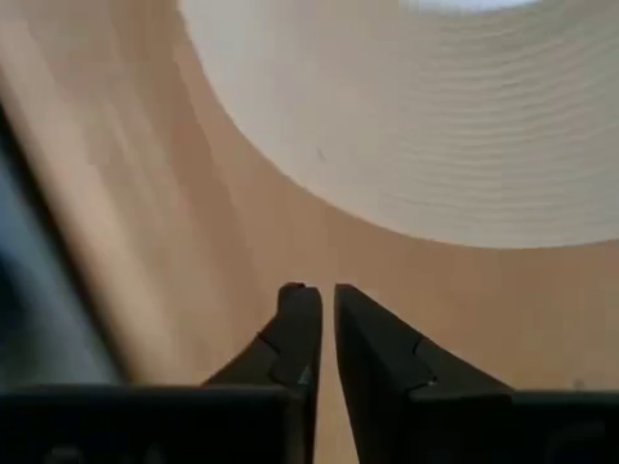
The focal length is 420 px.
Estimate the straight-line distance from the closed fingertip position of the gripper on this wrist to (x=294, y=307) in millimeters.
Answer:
21

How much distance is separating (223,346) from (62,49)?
290 millimetres

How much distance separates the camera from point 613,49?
0.172 metres

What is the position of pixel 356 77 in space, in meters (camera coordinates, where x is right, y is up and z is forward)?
(0.025, 0.082, 0.226)

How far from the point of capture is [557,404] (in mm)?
36

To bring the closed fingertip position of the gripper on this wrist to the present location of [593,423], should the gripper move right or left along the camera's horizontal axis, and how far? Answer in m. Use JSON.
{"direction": "right", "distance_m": 0.022}

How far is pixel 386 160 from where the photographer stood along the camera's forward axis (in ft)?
0.771

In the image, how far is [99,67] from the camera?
12.64 inches

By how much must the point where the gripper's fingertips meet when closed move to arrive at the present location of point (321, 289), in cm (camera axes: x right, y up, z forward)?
(0.6, -2.0, 18.3)

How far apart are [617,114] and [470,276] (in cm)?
10.0

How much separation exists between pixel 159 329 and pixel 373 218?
278 mm

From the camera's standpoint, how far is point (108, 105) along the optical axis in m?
0.332

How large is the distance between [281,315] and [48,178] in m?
0.437

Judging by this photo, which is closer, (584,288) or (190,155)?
(584,288)

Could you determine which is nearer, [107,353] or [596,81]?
[596,81]

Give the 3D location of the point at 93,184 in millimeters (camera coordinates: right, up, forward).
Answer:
(-207, 45, 386)

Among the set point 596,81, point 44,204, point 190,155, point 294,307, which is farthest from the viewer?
point 44,204

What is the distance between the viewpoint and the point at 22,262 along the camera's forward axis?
453 millimetres

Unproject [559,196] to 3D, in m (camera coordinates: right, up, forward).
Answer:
(0.114, 0.016, 0.199)

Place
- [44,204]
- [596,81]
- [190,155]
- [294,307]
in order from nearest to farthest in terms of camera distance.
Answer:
[294,307] < [596,81] < [190,155] < [44,204]

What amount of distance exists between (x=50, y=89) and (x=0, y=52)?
0.252ft

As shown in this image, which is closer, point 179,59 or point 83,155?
point 179,59

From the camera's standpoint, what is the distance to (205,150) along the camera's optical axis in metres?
0.298

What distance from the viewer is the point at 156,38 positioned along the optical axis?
11.07 inches

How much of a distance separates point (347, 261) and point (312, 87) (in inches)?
4.30

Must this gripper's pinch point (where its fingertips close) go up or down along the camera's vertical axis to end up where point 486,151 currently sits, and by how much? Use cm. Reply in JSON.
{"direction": "up", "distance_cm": 5.9}

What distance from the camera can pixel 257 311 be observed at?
33.4cm
